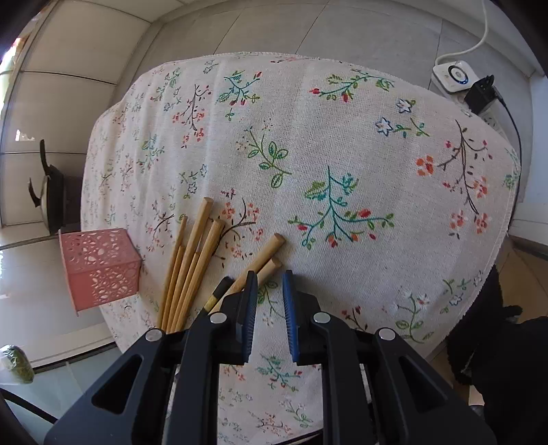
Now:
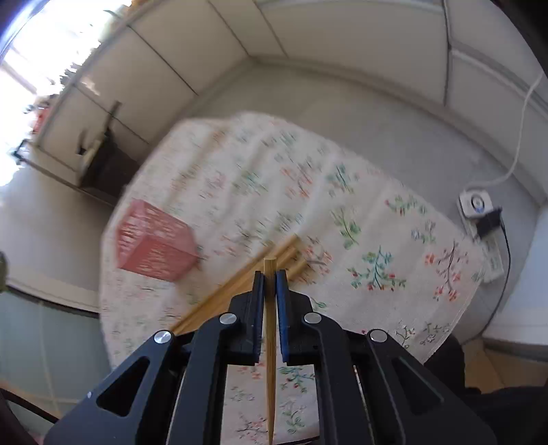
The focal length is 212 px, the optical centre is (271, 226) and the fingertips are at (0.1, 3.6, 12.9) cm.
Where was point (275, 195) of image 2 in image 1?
[172, 153]
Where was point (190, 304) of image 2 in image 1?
[156, 311]
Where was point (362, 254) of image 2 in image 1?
[303, 189]
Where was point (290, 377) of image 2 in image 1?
[272, 376]
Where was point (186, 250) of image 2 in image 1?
[129, 257]
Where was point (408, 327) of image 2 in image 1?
[416, 295]
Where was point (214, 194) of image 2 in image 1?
[129, 182]
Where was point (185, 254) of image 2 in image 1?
[127, 263]
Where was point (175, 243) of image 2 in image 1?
[119, 254]
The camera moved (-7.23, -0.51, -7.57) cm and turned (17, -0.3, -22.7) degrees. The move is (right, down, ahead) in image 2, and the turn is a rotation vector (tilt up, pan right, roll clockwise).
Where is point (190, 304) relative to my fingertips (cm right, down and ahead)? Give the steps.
In image 1: (156, 311)
Lens distortion: too large to triangulate
Depth by eye ≈ 26.5 cm
Right of the camera ≈ -11.2 cm
Down from the camera ≈ 10.8 cm
From the fingertips = (right, down, depth) - fingertips = (-11.2, 10.8, 26.5) - (0.1, 3.6, 12.9) = (-11.3, 7.2, 13.6) cm
Between the fingers? no
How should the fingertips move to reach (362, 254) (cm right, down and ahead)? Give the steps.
In image 1: (303, 189)
Lens distortion: too large to triangulate
Depth by eye ≈ 19.4 cm
Right of the camera ≈ 9.0 cm
Down from the camera ≈ 2.7 cm
From the fingertips = (right, down, depth) - fingertips = (9.0, 2.7, 19.4) - (0.1, 3.6, 12.9) = (8.9, -0.9, 6.5) cm
Between the fingers? no
